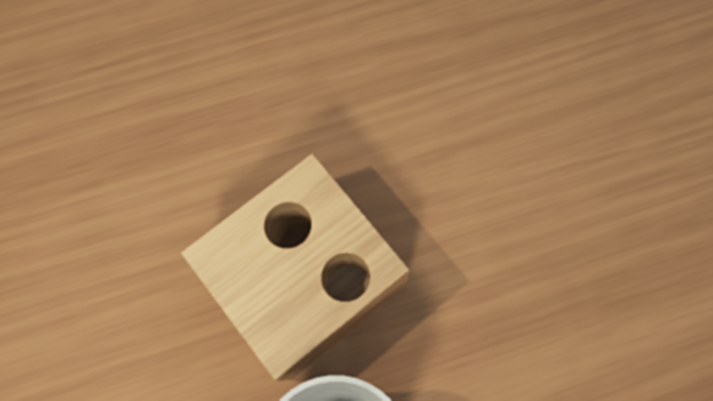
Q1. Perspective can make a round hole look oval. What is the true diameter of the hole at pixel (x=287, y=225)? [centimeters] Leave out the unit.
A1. 3.2

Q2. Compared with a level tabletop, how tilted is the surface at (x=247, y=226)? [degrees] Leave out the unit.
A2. 0

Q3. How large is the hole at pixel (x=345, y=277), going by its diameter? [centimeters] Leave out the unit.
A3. 3.2

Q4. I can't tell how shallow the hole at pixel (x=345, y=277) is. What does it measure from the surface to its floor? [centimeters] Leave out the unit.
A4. 4.7

